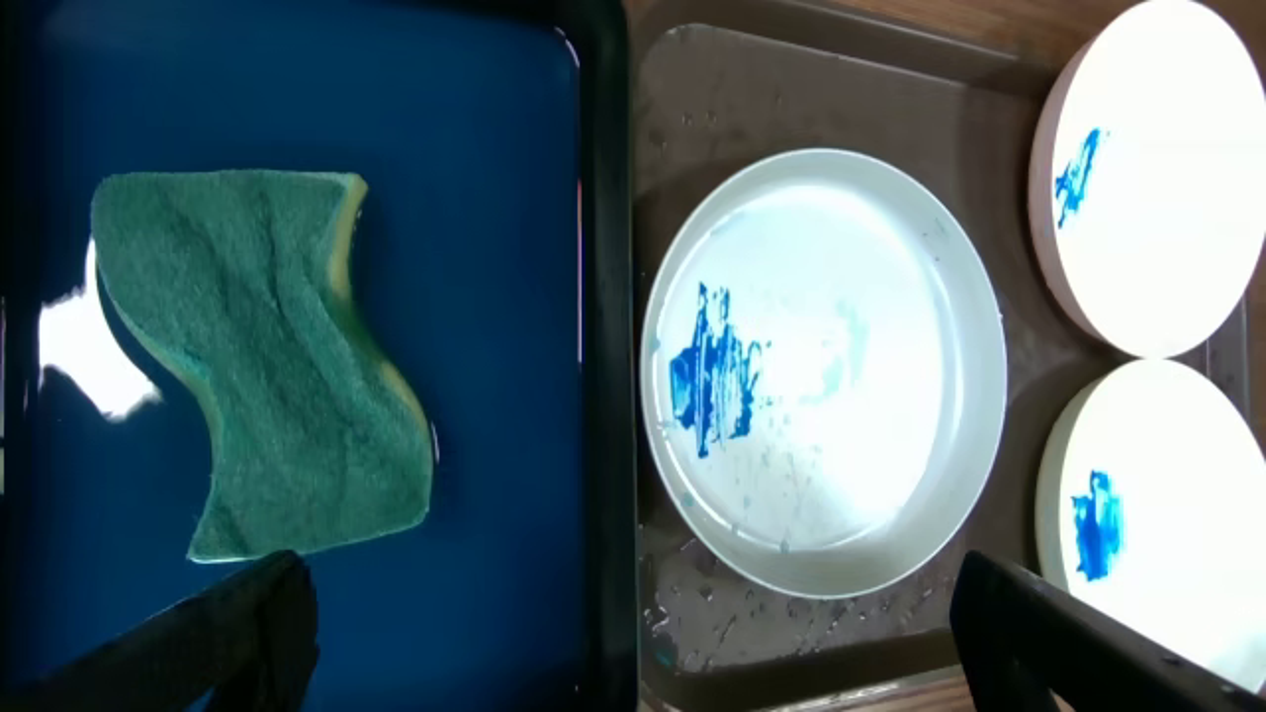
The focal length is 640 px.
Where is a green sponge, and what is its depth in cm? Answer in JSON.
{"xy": [222, 244], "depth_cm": 18.0}
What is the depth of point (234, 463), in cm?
18.1
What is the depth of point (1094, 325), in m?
0.325
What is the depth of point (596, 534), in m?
0.237
